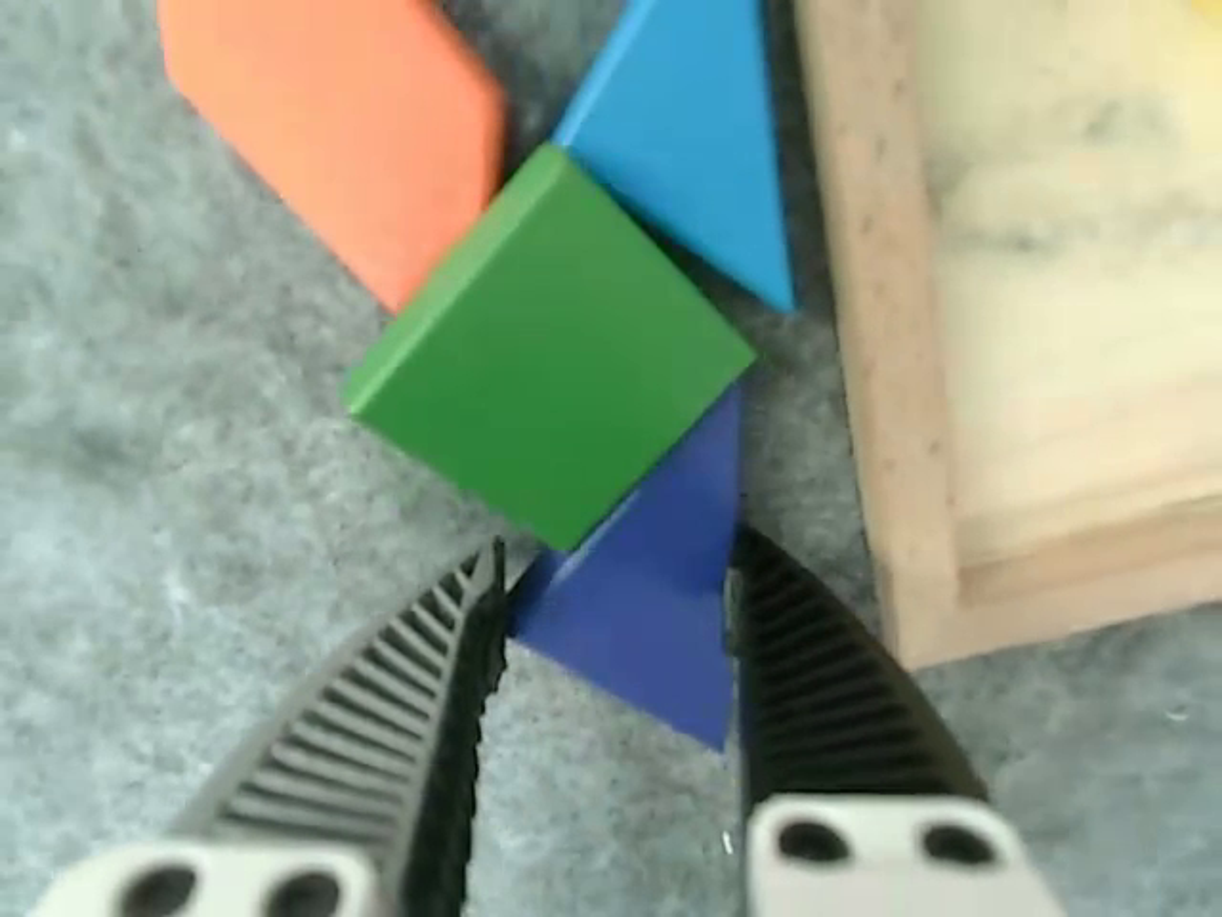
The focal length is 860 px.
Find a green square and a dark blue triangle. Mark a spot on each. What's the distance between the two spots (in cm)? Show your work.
Green square: pixel (552, 375), depth ≈ 9.6 cm
Dark blue triangle: pixel (646, 593), depth ≈ 11.5 cm
Gap across the image ≈ 3.0 cm
Depth gap = 11.5 − 9.6 = 1.9 cm
Total distance = √(gap across the image² + depth gap²) = √(3.0² + 1.9²) = 3.6 cm
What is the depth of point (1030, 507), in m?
0.12
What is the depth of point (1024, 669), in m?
0.13
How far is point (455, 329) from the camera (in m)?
0.09
